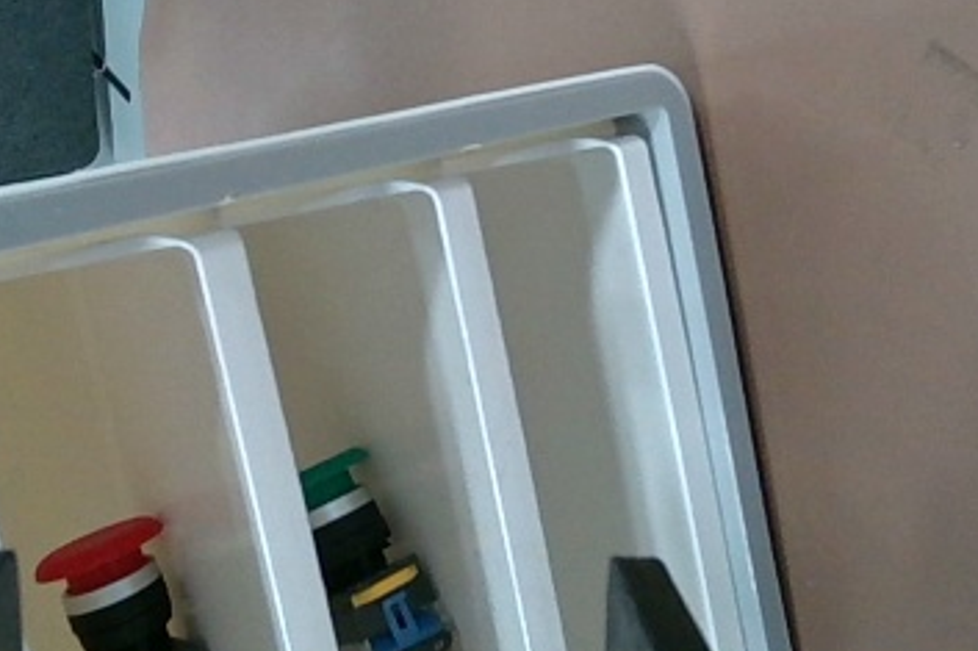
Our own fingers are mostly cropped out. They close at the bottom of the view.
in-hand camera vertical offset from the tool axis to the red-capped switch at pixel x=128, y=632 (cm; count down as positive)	7.0
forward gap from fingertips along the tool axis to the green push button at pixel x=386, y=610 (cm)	14.9
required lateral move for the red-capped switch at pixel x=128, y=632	left
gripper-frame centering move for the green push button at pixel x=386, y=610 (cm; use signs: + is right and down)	[1.2, 6.8]
